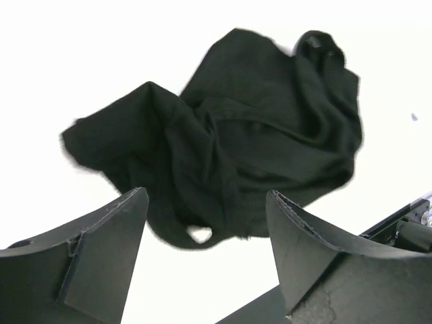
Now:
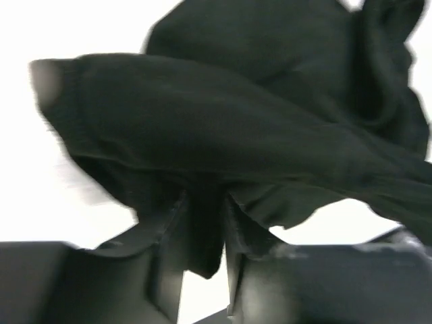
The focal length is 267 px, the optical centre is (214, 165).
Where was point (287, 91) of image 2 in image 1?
[256, 131]
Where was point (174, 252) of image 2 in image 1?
on the gripper
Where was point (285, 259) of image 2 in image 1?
on the gripper
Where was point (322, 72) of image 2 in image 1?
[279, 112]
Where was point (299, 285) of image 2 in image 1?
on the gripper
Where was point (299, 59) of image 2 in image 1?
[261, 108]
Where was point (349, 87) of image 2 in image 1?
[301, 116]
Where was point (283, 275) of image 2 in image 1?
on the gripper
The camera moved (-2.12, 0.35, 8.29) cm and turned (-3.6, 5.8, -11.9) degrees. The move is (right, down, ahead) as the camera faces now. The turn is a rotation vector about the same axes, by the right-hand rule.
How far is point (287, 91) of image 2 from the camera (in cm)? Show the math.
Match in image 1: (256, 131)
Lens distortion: small
Without the rotation = (256, 131) rotated by (3.6, -5.8, 11.9) degrees = (237, 121)
Disparity in x = 237 − 287 = -50 px
Pixels from centre = 237 − 214 = 23 px
Depth = (focal length × move right − pixels from centre × move ahead) ÷ disparity = (267 × (-2.12) − 23 × 8.29) ÷ (-50) = (-566.04 − 190.67) ÷ (-50) = -756.71 ÷ (-50) = 15.1 cm
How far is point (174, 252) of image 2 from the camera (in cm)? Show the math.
Match in image 1: it moves with the camera, so can't triangulate
Depth by eye ≈ 9.3 cm
